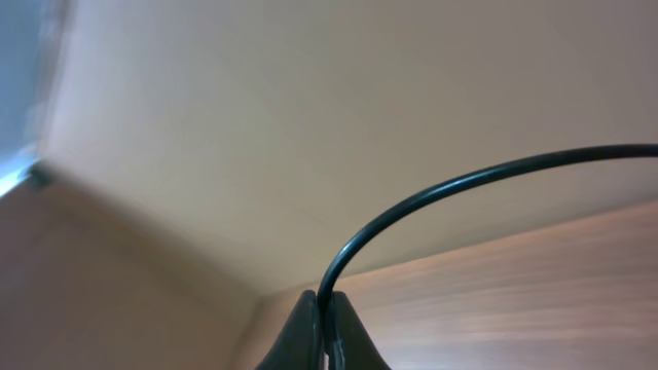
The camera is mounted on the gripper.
Taking depth into account, point <38, 255> and point <641, 24> are one thousand one hundred ninety-two millimetres apart.
Of point <480, 301> and point <143, 243>, the one with the larger depth is point <143, 243>.
The camera depth at point <641, 24> is three hundred twenty-four millimetres.
